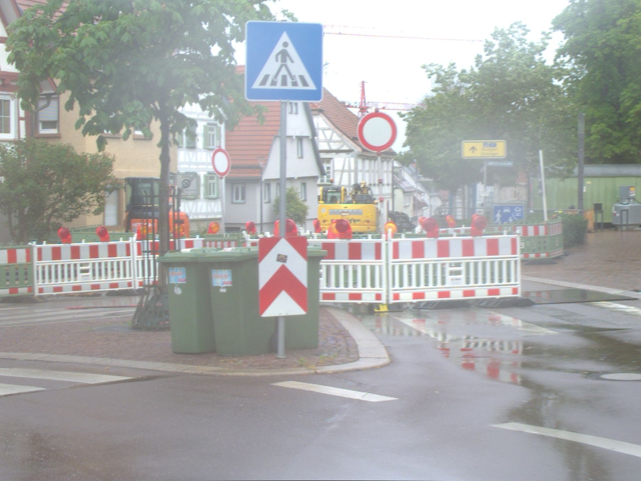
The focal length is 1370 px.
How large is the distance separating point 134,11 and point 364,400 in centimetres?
799

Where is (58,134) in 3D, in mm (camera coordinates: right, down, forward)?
(-7972, -3193, 41712)

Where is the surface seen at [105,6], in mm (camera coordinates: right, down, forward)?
(-2665, -2886, 17020)

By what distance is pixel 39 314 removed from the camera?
69.2 feet

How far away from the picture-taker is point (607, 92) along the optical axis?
60524 millimetres

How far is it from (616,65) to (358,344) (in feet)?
158

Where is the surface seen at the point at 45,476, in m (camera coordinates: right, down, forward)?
(-1.56, 1.33, 7.80)

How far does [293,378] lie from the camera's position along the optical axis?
20.2 metres

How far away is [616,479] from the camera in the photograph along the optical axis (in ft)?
25.4

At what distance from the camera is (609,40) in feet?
192

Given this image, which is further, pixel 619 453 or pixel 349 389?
pixel 349 389

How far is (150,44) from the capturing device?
16260 millimetres

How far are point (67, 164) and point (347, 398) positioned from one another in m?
24.1

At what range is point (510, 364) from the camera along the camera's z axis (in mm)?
20427

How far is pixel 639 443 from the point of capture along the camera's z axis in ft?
26.3

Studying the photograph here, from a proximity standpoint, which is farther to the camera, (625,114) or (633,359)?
(625,114)

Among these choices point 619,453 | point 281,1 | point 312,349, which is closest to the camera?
point 619,453

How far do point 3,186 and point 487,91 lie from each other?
1478 cm

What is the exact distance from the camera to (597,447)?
8630mm

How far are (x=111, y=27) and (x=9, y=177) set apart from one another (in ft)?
57.0

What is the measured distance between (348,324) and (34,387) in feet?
9.79

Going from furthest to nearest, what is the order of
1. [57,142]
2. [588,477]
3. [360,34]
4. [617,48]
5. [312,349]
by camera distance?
1. [617,48]
2. [57,142]
3. [312,349]
4. [360,34]
5. [588,477]

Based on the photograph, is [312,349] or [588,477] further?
[312,349]
